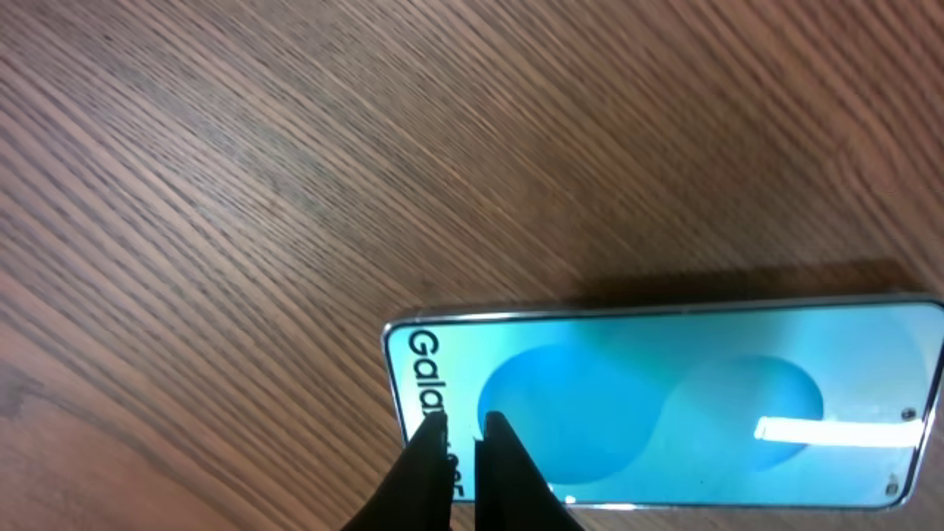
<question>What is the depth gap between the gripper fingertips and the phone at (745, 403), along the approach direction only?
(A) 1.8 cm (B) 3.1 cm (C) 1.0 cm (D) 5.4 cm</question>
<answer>(B)</answer>
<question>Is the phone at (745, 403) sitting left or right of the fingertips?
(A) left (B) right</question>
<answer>(B)</answer>
